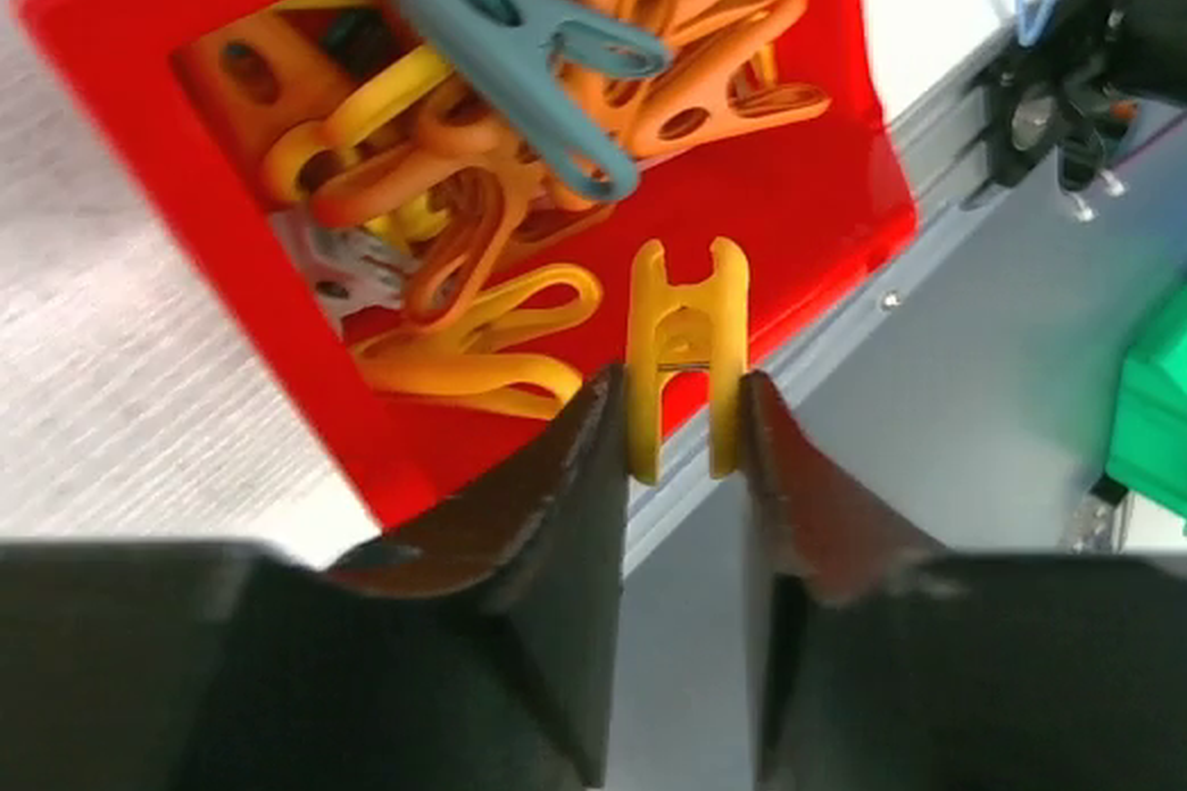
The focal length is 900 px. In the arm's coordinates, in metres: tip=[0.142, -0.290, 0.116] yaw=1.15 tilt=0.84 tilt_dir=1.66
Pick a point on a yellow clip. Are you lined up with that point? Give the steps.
Yellow clip: pixel (685, 328)
Spot straight below the gripper: (517, 270)
Gap right in the image ≈ -0.002 m
Gap up in the image ≈ 0.012 m (measured in the arm's xy plane; from this camera angle, the point appears below the landing spot)
Image right, in the arm's axes = (cos(yaw), sin(yaw)) = (cos(1.15), sin(1.15)) = (0.408, 0.913)
Image up, in the arm's axes = (-sin(yaw), cos(yaw)) = (-0.913, 0.408)
Move = gap right * image right + gap up * image up = -0.002 * (0.408, 0.913) + 0.012 * (-0.913, 0.408) = (-0.012, 0.003) m
Target = tip + move = (0.142, -0.290) + (-0.012, 0.003) = (0.130, -0.287) m
Distance to move = sqrt((-0.012)^2 + 0.003^2) = 0.012 m
Lined up (within 0.02 m)? 0.012 < 0.02, so yes
